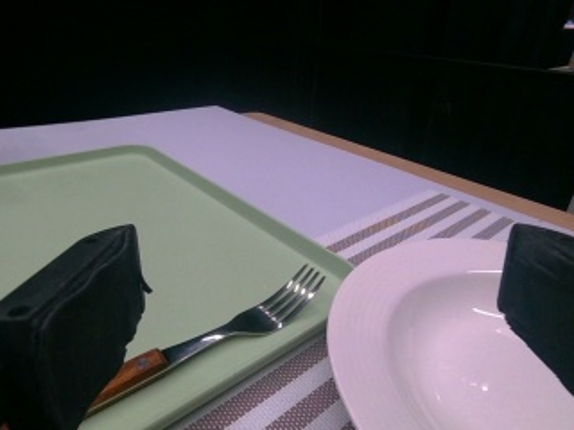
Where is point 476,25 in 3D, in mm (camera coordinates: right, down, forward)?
(696, -697, 1432)

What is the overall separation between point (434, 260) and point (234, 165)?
0.29 m

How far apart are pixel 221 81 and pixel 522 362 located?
0.89m

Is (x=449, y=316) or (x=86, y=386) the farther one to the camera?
(x=449, y=316)

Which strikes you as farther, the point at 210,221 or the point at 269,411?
the point at 210,221

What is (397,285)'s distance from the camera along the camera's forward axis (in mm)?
226

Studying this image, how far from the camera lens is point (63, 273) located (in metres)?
0.07

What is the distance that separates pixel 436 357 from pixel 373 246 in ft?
0.41

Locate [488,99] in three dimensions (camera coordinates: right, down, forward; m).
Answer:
(0.852, -0.489, 1.644)

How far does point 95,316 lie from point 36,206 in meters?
0.34

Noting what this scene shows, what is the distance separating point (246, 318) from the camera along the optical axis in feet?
0.75

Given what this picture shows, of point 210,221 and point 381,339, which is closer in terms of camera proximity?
point 381,339

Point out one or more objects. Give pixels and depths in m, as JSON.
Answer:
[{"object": "plate", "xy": [433, 350], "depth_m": 0.212}, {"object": "fork", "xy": [237, 326], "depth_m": 0.221}]

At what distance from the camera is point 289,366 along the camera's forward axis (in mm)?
207

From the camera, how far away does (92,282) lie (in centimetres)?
6.7

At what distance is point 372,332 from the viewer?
19.0 centimetres

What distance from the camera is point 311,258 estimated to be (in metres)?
0.29

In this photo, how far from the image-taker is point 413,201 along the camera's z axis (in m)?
0.41
